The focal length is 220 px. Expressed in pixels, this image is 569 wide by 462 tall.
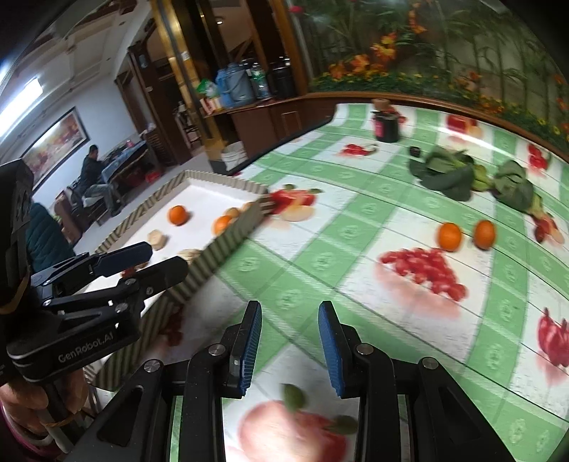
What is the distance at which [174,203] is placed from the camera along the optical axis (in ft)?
1.21

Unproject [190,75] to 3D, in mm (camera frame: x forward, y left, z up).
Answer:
(1384, 884, 1647)

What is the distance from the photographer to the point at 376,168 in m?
0.32

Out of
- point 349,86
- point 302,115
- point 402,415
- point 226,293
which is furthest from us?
point 302,115

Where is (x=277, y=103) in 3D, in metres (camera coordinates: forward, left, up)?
(1.189, 0.057, 0.969)

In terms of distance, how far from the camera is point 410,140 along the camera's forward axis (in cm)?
37.5

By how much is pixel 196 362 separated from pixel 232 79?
5.619 ft

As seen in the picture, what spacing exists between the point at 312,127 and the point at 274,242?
419 millimetres

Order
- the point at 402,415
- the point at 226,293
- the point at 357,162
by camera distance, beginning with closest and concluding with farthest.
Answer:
1. the point at 402,415
2. the point at 226,293
3. the point at 357,162

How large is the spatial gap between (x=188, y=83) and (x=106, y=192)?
2242 millimetres

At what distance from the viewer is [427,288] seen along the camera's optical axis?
0.17 m

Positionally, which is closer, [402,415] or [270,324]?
[402,415]

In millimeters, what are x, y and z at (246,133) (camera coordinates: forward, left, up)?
(1504, 305, 927)

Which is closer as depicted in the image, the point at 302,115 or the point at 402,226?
the point at 402,226

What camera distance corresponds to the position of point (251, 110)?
1.29 m

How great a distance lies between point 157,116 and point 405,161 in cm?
379.5

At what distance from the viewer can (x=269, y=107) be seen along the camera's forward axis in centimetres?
121.1

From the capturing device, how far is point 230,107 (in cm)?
139.9

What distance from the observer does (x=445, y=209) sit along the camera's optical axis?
22.2 cm

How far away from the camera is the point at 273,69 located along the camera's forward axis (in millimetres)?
1068

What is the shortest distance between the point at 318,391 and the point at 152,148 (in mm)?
4203

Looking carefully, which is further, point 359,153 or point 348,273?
point 359,153

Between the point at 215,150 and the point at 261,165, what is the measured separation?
2.01 m
